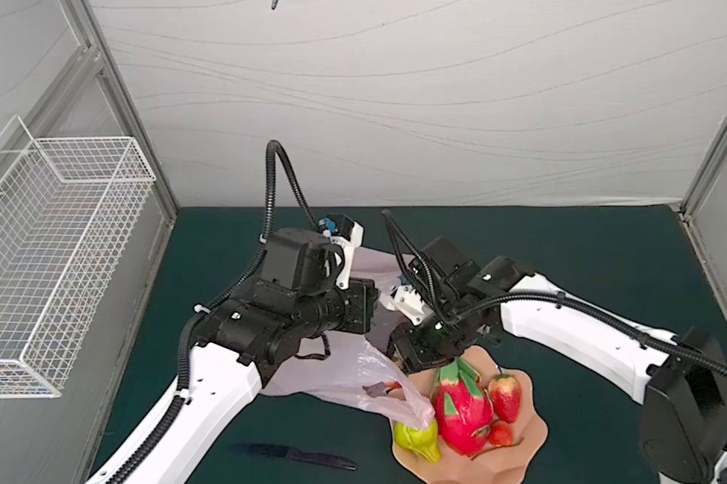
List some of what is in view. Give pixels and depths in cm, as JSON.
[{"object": "dark blue knife", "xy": [310, 459], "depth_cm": 88.7}]
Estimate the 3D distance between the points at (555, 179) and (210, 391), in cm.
93.3
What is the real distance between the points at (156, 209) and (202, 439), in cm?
89.5
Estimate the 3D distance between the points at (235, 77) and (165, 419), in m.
0.748
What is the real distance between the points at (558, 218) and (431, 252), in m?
0.642
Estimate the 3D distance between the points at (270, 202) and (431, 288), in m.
0.236
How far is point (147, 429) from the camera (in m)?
0.459
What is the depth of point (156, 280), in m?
1.138
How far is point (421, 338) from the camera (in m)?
0.753
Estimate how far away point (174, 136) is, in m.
1.126
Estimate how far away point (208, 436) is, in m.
0.482
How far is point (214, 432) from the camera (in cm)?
49.0
